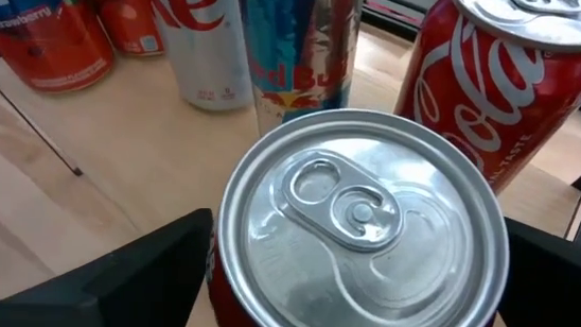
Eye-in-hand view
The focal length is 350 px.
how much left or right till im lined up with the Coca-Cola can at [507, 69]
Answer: right by 49 millimeters
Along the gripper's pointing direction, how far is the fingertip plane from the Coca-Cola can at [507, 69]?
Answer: ~16 millimeters
